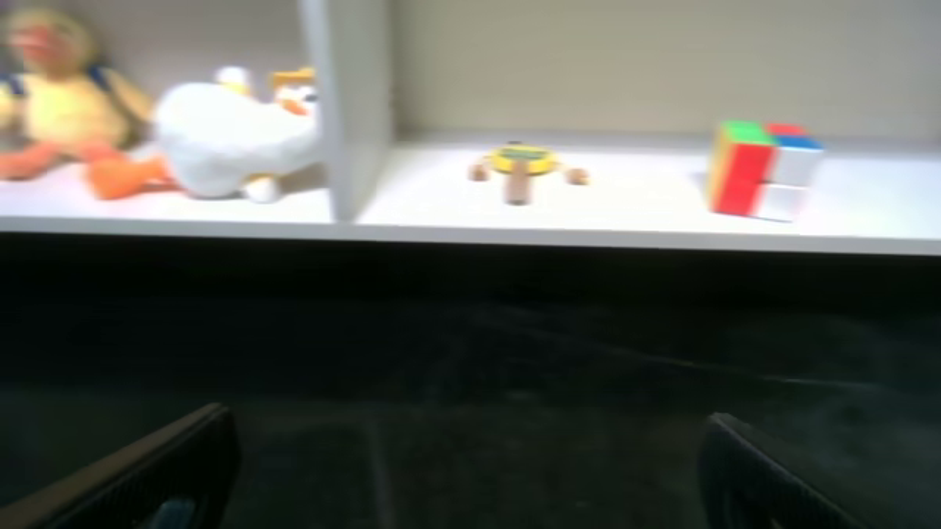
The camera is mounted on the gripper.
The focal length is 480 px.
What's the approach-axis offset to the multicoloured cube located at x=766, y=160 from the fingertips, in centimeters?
That'd be 22.1 centimeters.

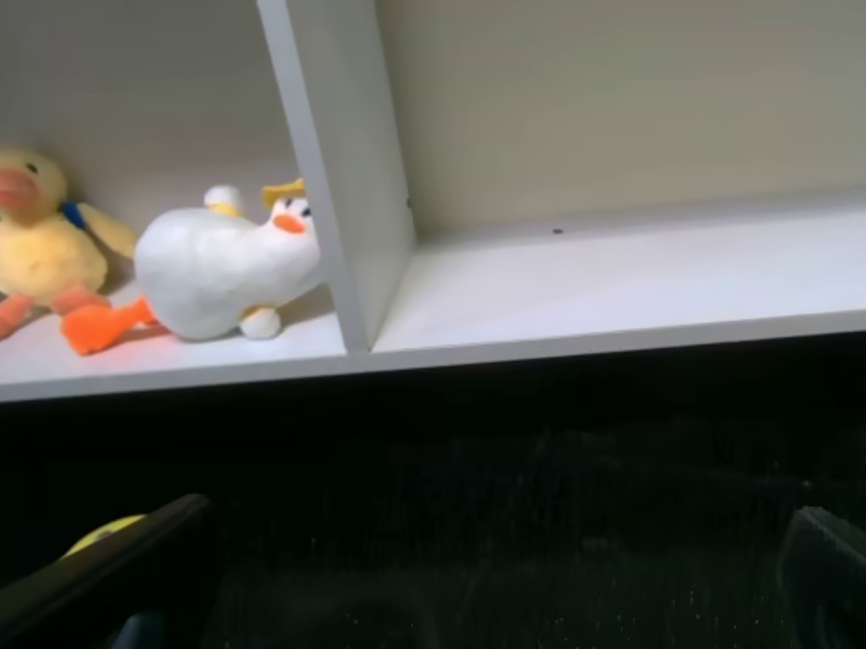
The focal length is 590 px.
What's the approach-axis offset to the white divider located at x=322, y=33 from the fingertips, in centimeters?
That'd be 23.8 centimeters.

